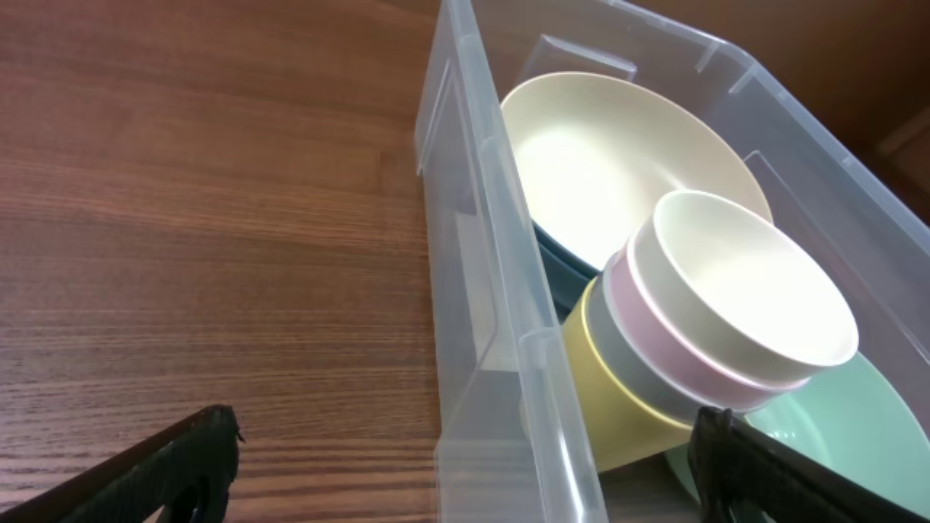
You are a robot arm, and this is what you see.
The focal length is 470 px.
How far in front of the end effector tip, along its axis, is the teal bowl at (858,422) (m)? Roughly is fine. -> 0.12
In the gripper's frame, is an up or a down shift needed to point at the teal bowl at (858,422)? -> down
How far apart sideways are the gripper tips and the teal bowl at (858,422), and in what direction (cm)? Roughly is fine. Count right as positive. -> 21
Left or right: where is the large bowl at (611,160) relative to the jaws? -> right
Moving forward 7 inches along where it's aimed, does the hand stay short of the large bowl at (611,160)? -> yes
